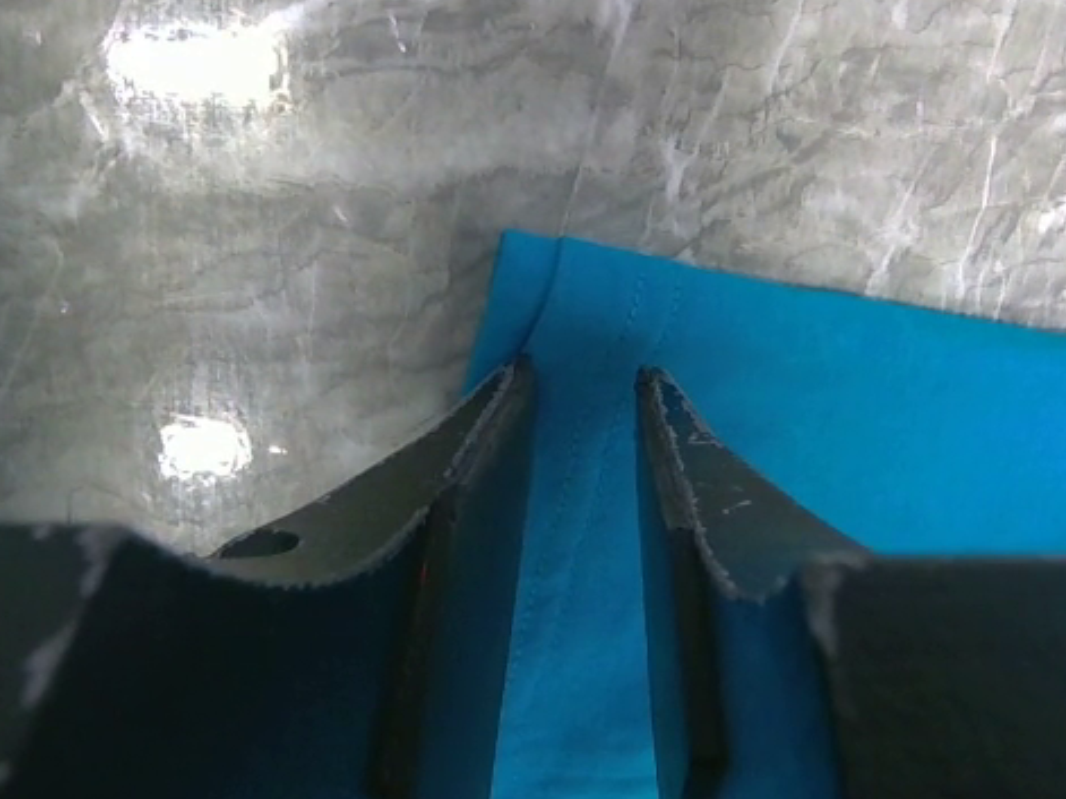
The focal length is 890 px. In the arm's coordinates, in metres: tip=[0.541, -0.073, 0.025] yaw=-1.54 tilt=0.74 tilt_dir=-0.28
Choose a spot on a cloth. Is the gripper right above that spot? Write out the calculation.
Cloth: pixel (929, 431)
Where the gripper would land: (572, 372)
Error right in the picture ≈ 0.073 m
Error up in the picture ≈ -0.016 m
Picture right, in the arm's axes = (cos(yaw), sin(yaw)) = (cos(-1.54), sin(-1.54)) = (0.031, -1.000)
Picture up, in the arm's axes = (-sin(yaw), cos(yaw)) = (1.000, 0.031)
Move = error right × picture right + error up × picture up = 0.073 × (0.031, -1.000) + (-0.016) × (1.000, 0.031) = (-0.014, -0.073) m
Target = tip + move = (0.541, -0.073) + (-0.014, -0.073) = (0.527, -0.146) m
Distance to move = √((-0.014)² + (-0.073)²) = 0.074 m
Lined up (within 0.02 m)? 0.074 ≥ 0.02, so no
